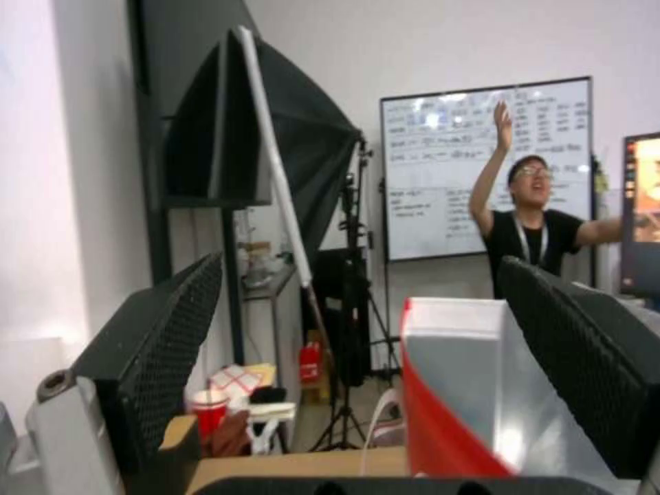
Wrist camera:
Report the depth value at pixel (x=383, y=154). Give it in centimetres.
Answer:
~245.9 centimetres
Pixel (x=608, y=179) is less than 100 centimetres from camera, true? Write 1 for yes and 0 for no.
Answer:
0
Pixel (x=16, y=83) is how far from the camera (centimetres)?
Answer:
~64.4 centimetres
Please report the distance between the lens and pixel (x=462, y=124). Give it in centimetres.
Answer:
~242.2 centimetres
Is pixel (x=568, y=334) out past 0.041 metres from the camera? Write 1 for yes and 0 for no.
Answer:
1
